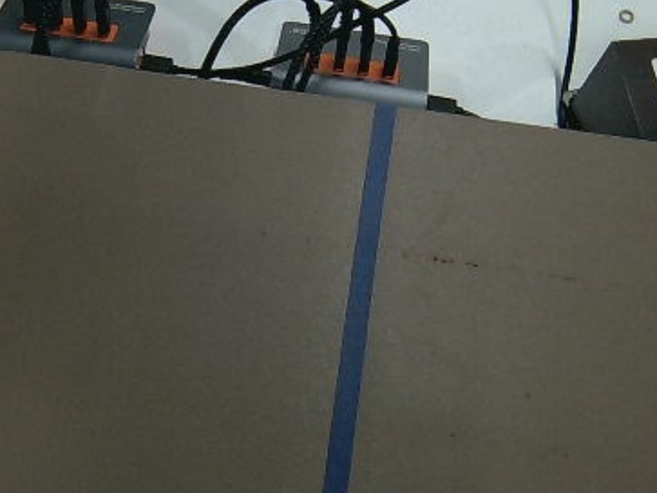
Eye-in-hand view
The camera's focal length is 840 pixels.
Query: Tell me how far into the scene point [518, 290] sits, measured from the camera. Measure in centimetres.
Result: about 38.6cm
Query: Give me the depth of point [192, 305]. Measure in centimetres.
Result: about 36.5cm
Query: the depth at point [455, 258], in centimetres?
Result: about 38.9cm
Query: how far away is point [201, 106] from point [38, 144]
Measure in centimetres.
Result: about 8.0cm
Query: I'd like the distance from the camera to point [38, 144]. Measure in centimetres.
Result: about 38.9cm
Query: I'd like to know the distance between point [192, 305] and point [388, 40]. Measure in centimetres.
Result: about 22.1cm
